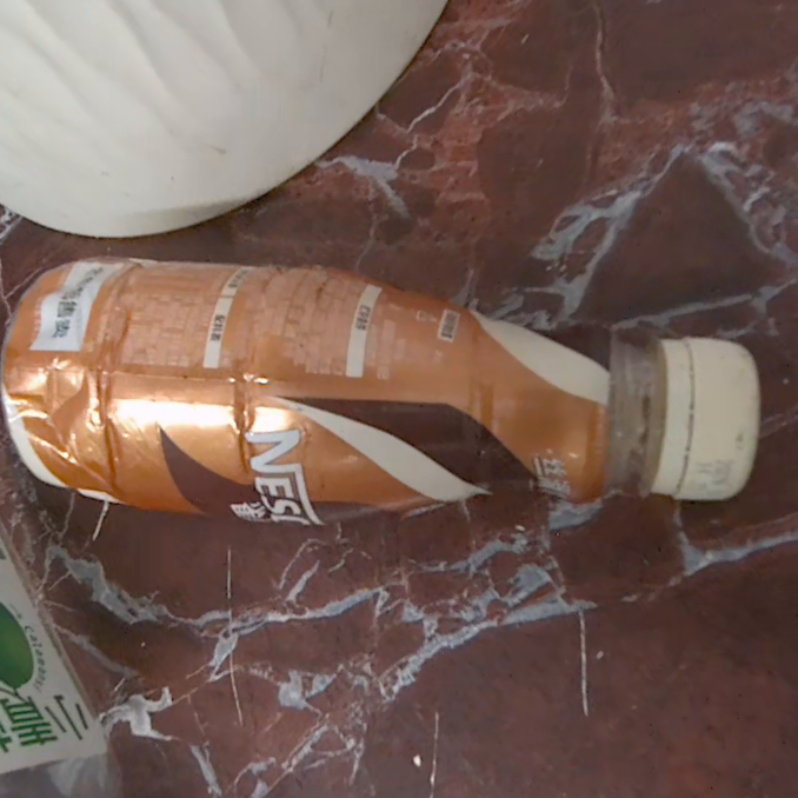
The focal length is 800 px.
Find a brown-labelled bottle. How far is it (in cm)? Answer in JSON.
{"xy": [307, 393], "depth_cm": 16.4}
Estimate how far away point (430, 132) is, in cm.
22.9
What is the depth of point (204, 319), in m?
0.172
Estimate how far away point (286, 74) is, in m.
0.199
